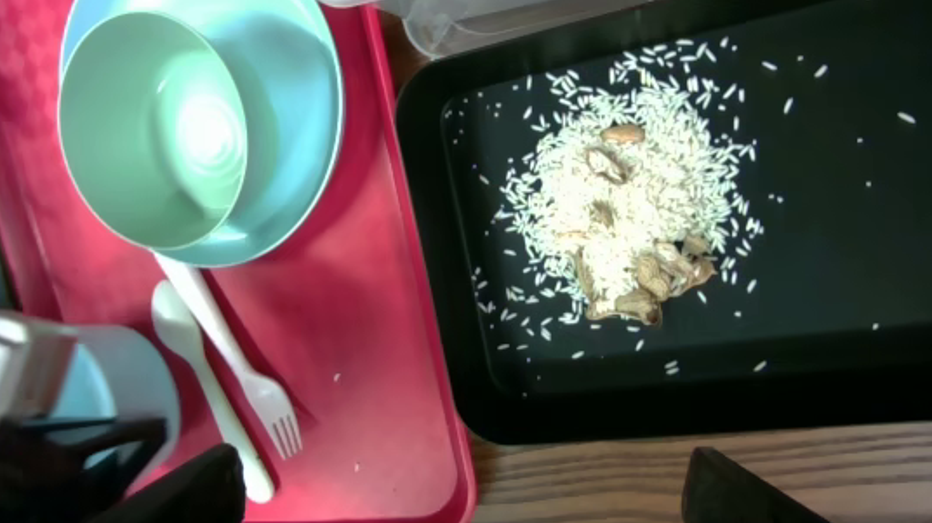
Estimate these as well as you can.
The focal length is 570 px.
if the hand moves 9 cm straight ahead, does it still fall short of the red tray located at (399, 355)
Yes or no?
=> Yes.
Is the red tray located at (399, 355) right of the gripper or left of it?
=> left
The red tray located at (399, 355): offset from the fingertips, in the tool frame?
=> Left by 3.8 cm, down by 11.1 cm, forward by 20.3 cm.
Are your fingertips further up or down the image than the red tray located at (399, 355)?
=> Down.
